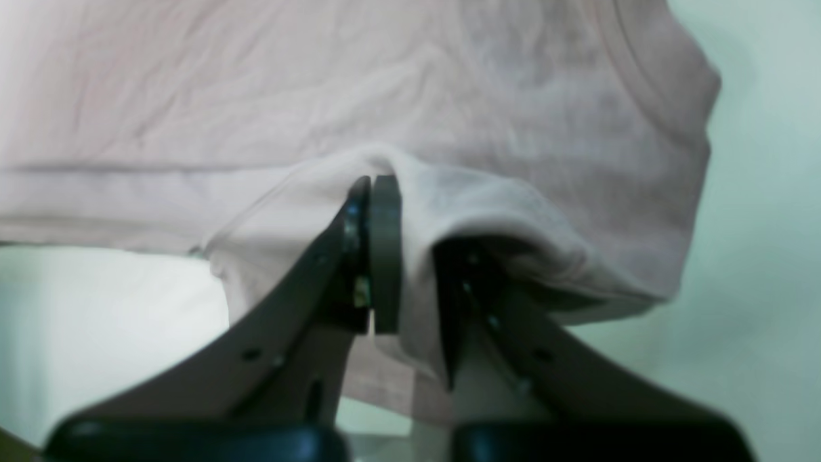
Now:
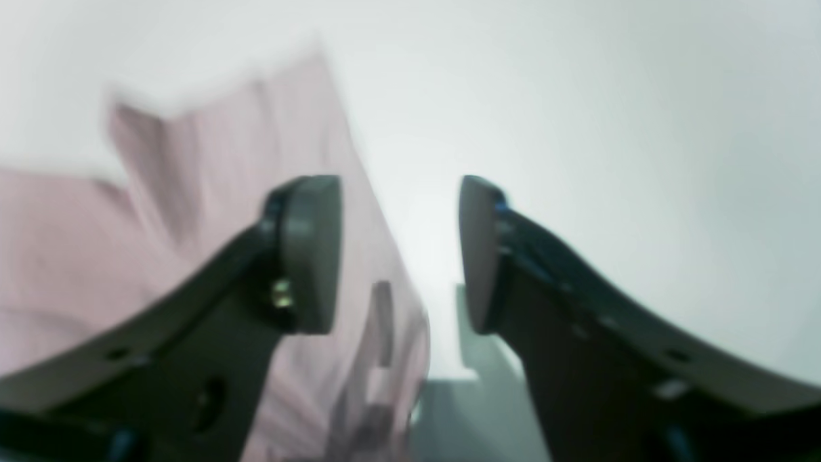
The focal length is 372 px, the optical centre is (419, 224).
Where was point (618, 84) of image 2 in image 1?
out of view
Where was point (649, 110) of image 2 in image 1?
out of view
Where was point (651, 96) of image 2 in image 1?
out of view
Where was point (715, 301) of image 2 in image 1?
out of view
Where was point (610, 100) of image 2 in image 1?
out of view
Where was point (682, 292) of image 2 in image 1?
out of view
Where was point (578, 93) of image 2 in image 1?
out of view
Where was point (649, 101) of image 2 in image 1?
out of view
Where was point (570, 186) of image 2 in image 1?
out of view
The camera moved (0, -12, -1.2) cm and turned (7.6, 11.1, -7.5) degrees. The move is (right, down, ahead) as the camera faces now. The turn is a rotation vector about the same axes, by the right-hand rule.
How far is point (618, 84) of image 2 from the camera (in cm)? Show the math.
Same point in image 1: out of view, so can't triangulate
Estimated depth ≈ 21.4 cm
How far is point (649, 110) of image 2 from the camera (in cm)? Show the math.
Same point in image 1: out of view, so can't triangulate
Estimated depth ≈ 21.0 cm
